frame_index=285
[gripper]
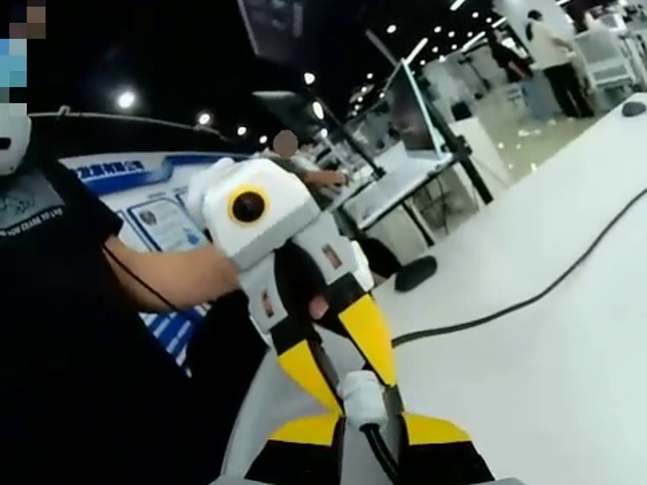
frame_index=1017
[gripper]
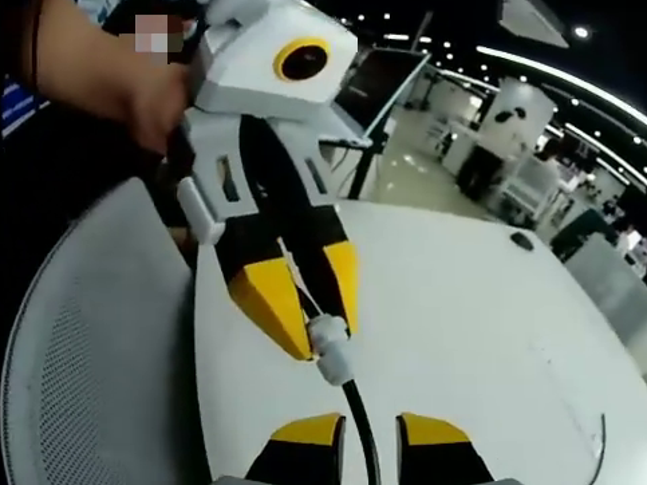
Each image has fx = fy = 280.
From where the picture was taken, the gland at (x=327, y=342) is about 11.2 centimetres away.
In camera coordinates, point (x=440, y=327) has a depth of 41.3 centimetres.
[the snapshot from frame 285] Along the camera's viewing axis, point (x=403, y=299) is 52.4 centimetres out.
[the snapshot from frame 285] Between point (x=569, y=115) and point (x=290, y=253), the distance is 400.0 centimetres.
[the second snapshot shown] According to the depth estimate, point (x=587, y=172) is 222.5 centimetres from the camera.
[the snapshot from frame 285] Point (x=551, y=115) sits 265.1 centimetres from the camera.
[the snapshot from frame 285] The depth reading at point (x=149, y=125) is 233.3 centimetres.
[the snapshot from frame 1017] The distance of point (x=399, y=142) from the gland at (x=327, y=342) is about 473.1 centimetres.
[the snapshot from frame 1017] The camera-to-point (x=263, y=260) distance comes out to 11.5 centimetres.
